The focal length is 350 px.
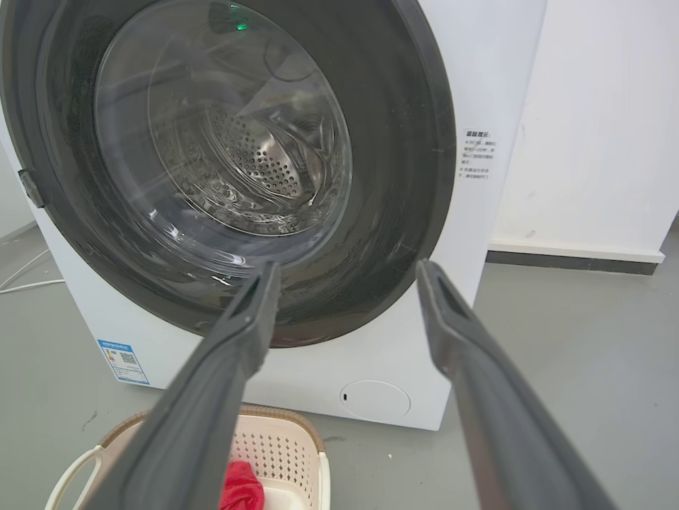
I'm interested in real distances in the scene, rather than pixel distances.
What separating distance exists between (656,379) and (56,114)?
3.548 feet

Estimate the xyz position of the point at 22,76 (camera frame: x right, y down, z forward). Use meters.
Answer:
(-0.334, -0.188, 0.353)

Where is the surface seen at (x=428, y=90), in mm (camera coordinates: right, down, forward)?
(71, -131, 276)

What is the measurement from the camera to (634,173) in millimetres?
862

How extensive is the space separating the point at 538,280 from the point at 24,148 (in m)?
1.122

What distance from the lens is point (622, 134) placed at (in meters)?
0.820

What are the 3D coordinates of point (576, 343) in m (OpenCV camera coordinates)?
(0.532, 0.199, 0.775)

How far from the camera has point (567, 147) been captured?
86.2cm

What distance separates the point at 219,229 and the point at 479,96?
36.2 centimetres

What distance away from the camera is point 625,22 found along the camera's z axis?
70.0 centimetres

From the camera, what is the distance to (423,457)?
22.57 inches

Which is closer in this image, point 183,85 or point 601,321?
point 183,85

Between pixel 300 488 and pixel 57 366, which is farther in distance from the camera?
pixel 57 366

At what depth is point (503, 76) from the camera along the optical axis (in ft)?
1.004

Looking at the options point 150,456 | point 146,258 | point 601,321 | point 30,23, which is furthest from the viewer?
point 601,321

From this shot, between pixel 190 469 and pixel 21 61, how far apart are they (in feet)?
1.560

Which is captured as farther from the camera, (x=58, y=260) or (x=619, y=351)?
(x=619, y=351)

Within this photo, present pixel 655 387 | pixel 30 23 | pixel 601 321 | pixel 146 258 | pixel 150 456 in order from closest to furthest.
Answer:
pixel 150 456
pixel 30 23
pixel 146 258
pixel 655 387
pixel 601 321

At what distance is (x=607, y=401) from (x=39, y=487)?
1.002 metres

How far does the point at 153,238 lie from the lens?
46.6 cm

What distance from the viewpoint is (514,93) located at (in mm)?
310

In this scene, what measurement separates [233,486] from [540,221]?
0.964 meters

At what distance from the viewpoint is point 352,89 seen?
0.307 metres
